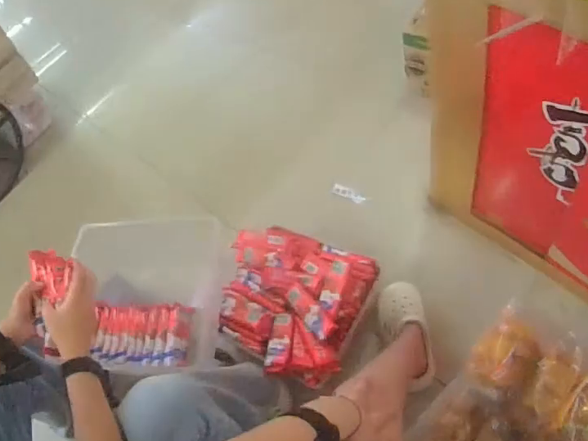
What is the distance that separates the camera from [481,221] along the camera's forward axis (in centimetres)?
115.0

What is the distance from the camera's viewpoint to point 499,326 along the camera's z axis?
0.66 meters

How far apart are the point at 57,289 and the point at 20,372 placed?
0.17 m

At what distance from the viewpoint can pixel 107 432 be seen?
582 mm

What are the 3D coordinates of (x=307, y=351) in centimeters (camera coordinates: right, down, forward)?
(3.1, 25.1, 95.6)

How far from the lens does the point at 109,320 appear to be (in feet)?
3.05

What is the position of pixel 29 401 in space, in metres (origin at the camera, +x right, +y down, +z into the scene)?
(-0.459, 0.340, 0.776)

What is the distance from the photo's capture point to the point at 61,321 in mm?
645

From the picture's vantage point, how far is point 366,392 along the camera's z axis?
614 mm

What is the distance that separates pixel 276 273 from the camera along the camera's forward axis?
105.8 cm

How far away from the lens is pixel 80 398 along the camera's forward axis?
591 mm

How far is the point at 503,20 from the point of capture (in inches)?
26.45

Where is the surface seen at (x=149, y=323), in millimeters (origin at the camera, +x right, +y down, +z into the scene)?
(-269, 200, 918)
